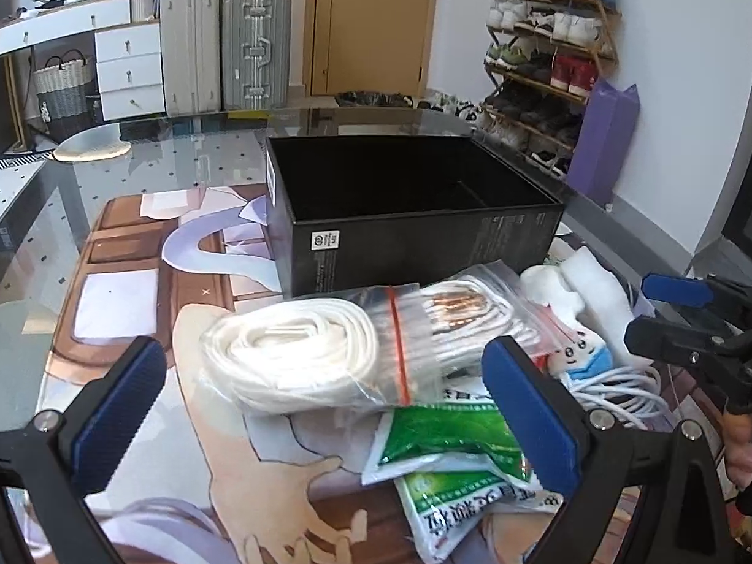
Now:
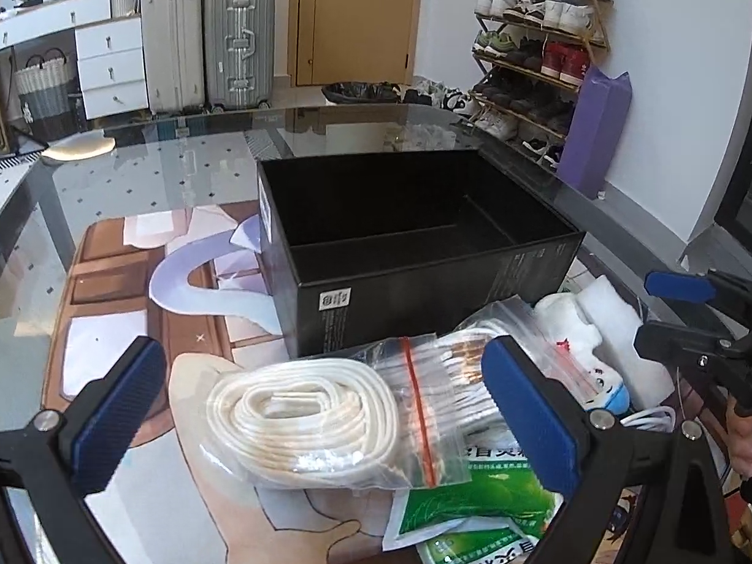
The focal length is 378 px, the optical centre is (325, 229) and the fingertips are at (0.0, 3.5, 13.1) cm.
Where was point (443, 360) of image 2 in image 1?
[425, 307]
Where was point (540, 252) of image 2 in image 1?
[519, 218]
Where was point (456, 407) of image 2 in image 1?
[434, 343]
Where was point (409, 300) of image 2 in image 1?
[395, 251]
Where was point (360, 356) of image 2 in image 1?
[348, 299]
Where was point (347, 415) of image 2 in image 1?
[332, 342]
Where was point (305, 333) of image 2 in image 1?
[299, 271]
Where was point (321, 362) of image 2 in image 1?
[312, 301]
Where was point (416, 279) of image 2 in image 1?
[401, 231]
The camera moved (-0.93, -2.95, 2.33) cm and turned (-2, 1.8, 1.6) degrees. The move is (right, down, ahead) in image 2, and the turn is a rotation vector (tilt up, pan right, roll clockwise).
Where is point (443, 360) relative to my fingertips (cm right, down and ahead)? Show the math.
In image 1: (425, 307)
Lens distortion: too large to triangulate
Estimated depth ≈ 15.8 cm
Right of the camera ≈ 5.3 cm
Down from the camera ≈ 5.9 cm
From the fingertips = (right, down, depth) - fingertips = (5.3, 5.9, 15.8) - (0.0, 3.5, 13.1) = (5.3, 2.4, 2.7) cm
Would closing now pinch that exact spot? no
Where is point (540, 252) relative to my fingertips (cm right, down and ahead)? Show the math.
In image 1: (519, 218)
Lens distortion: too large to triangulate
Estimated depth ≈ 18.3 cm
Right of the camera ≈ 11.8 cm
Down from the camera ≈ 1.3 cm
From the fingertips = (right, down, depth) - fingertips = (11.8, 1.3, 18.3) - (0.0, 3.5, 13.1) = (11.8, -2.2, 5.2) cm
Would closing now pinch that exact spot? no
